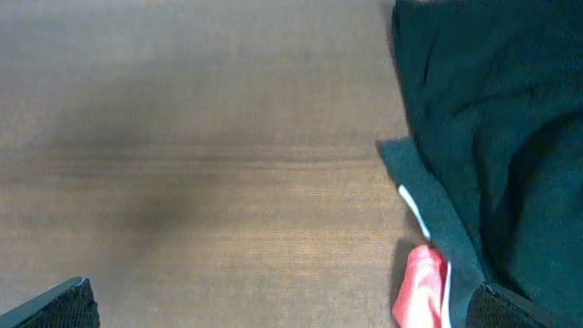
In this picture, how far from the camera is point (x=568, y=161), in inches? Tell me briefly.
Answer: About 13.4 in from the camera.
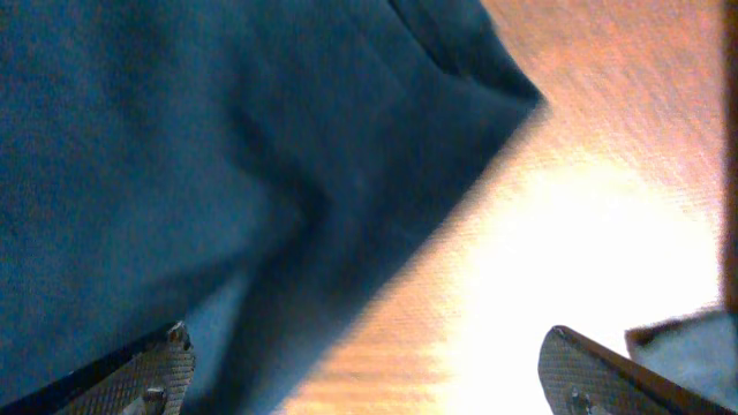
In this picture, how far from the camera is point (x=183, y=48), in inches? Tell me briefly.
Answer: About 5.7 in from the camera.
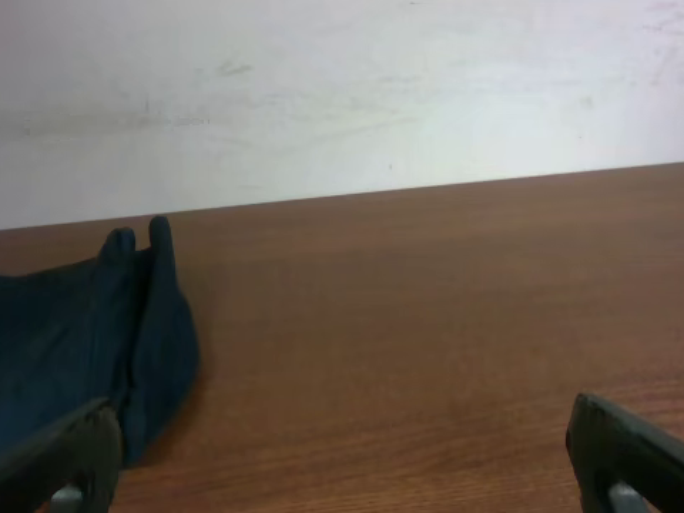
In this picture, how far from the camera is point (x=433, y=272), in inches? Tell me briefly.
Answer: About 17.8 in from the camera.
